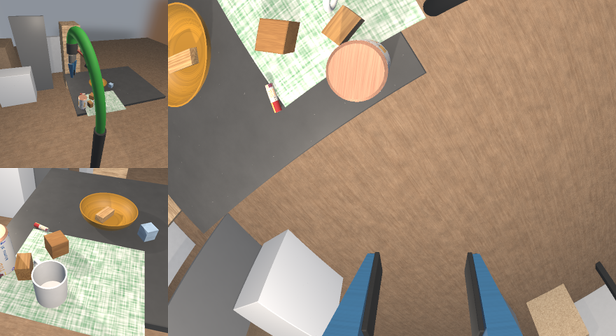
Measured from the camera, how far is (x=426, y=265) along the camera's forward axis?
5.810 ft

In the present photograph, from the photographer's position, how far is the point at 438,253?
5.606 ft

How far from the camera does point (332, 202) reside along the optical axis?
1517 millimetres

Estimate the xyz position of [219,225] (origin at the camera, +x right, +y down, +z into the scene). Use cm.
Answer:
(-115.1, 37.2, 146.7)

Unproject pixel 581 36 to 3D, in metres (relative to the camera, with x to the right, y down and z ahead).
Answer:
(0.981, -0.702, 1.009)

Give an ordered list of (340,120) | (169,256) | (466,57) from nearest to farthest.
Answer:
(340,120) < (466,57) < (169,256)

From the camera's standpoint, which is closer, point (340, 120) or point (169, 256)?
point (340, 120)

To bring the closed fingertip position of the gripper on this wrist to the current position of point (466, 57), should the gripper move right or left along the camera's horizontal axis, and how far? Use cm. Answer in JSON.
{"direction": "right", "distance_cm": 32.2}

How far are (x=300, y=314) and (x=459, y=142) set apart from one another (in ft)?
4.329

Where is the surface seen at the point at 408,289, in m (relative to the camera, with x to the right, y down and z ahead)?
(0.110, 0.950, 1.911)

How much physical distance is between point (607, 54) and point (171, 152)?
191.2 cm

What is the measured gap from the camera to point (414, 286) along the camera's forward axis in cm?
189.3

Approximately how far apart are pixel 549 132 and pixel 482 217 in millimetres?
666

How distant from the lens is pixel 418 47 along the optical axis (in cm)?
110.8

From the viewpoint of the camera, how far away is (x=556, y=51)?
1.068 metres

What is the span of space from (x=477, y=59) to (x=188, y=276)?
1902 millimetres

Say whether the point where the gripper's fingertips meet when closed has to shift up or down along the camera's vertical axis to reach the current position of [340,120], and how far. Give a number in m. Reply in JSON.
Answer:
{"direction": "up", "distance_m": 0.123}

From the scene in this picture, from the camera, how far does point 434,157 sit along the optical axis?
1.368m

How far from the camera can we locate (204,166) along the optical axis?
0.476 meters

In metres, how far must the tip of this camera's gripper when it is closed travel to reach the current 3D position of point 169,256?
2.341

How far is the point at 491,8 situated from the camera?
39.32 inches

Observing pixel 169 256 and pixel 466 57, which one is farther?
pixel 169 256

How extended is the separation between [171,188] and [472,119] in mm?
1265

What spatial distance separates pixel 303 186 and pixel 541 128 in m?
1.388

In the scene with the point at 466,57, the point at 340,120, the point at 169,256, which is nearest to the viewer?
the point at 340,120
